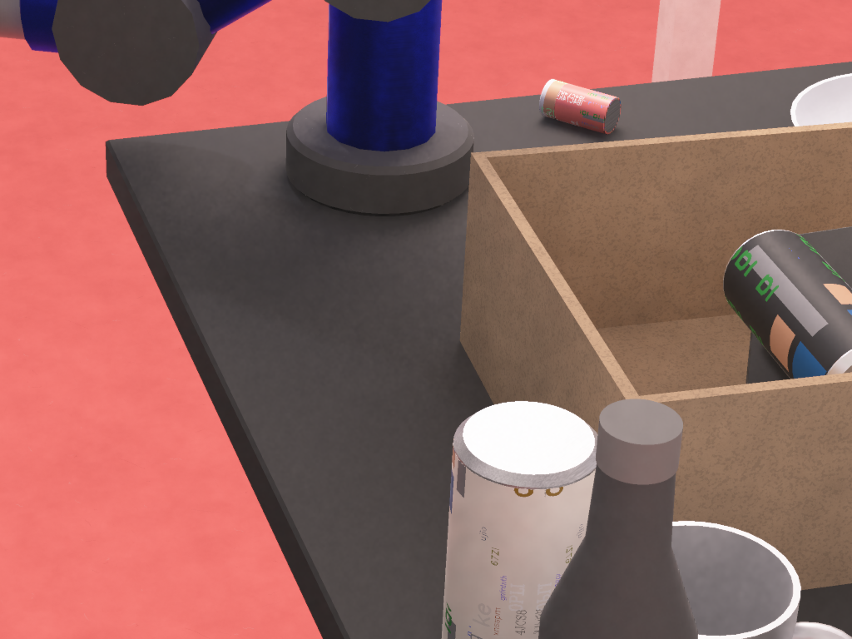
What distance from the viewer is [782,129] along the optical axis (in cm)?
128.5

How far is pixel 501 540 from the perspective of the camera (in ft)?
3.239

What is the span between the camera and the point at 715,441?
1.051m

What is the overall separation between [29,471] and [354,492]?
4.653ft

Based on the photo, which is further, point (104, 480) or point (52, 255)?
point (52, 255)

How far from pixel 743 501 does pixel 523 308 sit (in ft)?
0.551

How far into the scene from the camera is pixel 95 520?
8.038 ft

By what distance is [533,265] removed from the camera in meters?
1.149

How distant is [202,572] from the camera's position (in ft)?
7.803

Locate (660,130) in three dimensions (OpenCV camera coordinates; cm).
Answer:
(16.0, -13.0, 155.5)

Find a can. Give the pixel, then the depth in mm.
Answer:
(513, 516), 979 mm

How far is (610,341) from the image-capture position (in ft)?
4.275

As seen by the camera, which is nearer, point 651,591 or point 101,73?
point 651,591

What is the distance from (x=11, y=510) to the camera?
2.459 meters

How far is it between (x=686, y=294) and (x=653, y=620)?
50.9 cm

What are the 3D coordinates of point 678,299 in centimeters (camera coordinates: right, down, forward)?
(14.7, -1.2, 132.0)

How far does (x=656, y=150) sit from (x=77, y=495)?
4.453ft

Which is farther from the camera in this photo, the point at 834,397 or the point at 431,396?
the point at 431,396
